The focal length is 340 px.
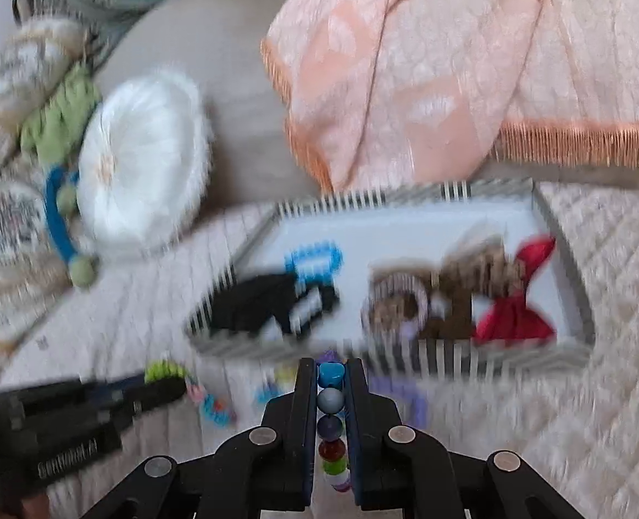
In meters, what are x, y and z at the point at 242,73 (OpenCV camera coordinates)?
(-0.134, -0.329, 0.522)

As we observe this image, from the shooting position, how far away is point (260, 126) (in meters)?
0.56

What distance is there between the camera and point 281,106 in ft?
1.72

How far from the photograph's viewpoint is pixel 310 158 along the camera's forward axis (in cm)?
50.9

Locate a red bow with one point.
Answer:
(517,311)

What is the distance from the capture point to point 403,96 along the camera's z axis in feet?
1.34

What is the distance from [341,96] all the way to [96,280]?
56.6cm

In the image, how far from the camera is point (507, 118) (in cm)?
34.8

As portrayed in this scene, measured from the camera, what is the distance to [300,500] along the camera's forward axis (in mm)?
61

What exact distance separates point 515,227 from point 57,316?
764 millimetres

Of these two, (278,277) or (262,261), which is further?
(262,261)

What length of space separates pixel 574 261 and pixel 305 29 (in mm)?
482

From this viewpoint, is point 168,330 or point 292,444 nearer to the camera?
point 292,444

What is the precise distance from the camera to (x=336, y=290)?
311 millimetres

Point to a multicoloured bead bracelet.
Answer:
(332, 421)

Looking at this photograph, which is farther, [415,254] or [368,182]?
[368,182]

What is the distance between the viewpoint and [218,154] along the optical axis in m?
0.62

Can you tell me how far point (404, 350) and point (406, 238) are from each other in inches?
7.01

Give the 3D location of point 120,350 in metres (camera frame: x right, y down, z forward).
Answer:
(-0.248, 0.109, 0.357)
